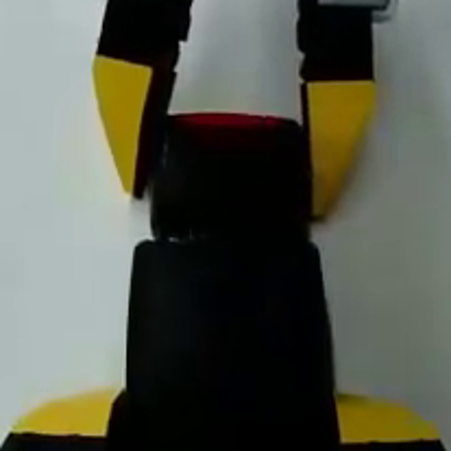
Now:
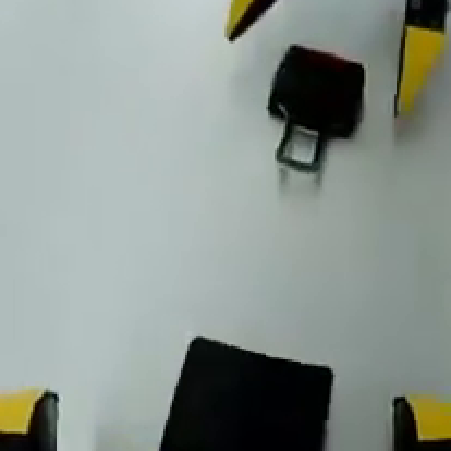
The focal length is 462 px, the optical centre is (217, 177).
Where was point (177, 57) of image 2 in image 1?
out of view
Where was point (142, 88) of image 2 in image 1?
[74, 20]
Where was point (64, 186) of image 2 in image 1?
[1, 125]
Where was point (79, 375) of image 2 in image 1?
[36, 318]
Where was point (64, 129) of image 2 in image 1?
out of view
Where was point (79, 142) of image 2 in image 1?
[13, 82]
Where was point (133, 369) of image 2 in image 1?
[95, 299]
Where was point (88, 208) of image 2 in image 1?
[27, 141]
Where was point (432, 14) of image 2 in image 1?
moved
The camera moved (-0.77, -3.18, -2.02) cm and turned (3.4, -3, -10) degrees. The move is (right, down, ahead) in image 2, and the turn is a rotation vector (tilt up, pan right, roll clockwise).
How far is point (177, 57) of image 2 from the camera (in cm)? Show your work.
Match in image 1: out of view, so can't triangulate
Depth by eye ≈ 28.6 cm
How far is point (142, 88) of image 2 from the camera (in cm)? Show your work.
Match in image 1: (74, 20)
Lens distortion: too large to triangulate
Depth by eye ≈ 26.5 cm
